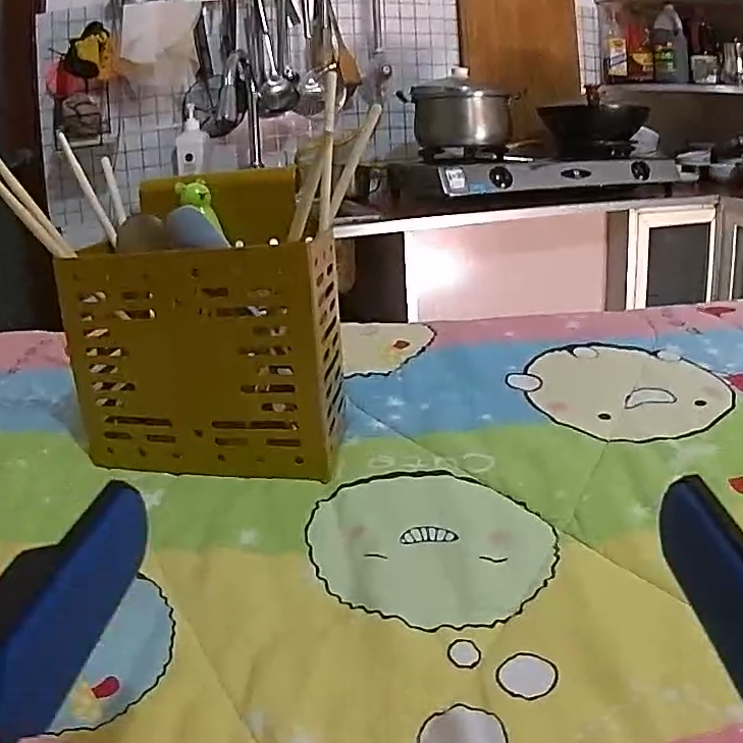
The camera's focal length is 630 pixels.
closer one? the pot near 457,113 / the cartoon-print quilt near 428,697 The cartoon-print quilt, it seems.
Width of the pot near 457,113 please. It's about 0.230 m across.
